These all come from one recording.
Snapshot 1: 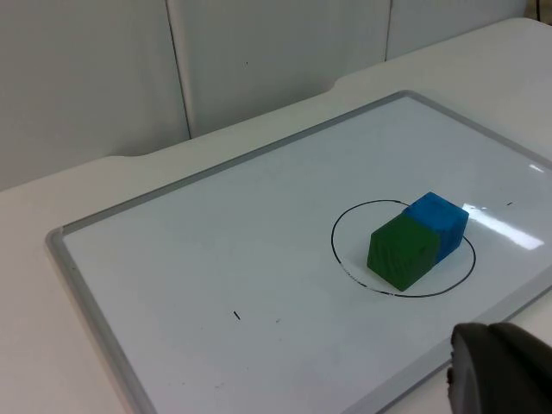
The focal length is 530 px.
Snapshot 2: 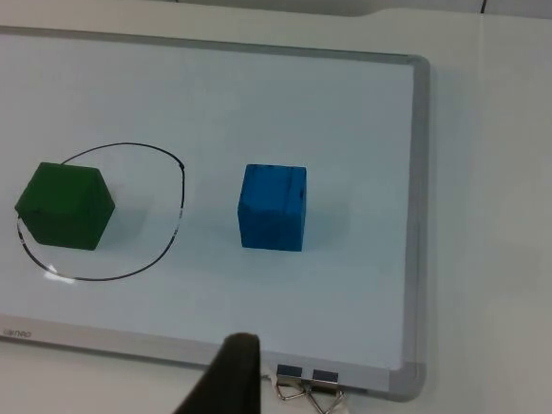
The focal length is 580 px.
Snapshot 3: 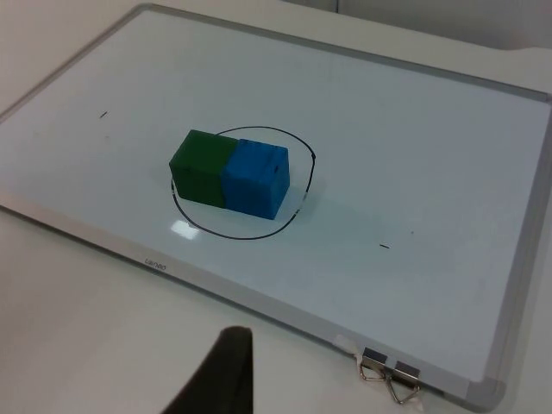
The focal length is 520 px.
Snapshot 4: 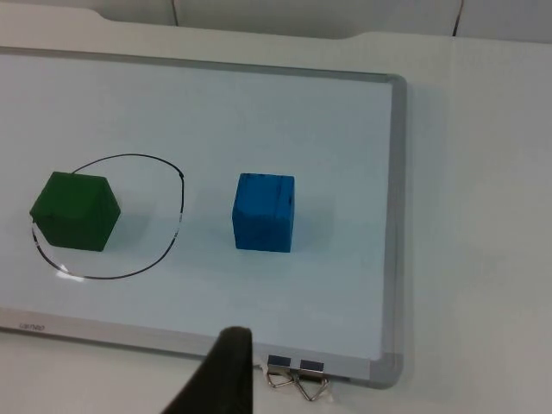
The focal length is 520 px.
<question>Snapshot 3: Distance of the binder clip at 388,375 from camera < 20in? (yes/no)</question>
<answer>Yes</answer>
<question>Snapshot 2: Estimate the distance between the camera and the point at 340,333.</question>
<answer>16.4in</answer>
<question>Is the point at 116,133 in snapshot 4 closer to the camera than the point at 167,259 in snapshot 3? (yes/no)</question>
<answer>No</answer>
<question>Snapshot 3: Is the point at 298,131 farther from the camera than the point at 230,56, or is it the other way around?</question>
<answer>The point at 230,56</answer>
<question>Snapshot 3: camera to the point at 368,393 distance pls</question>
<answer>15.2in</answer>
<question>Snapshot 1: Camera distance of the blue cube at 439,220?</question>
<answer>20.8in</answer>
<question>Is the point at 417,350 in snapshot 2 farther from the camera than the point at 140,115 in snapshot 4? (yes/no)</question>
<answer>No</answer>
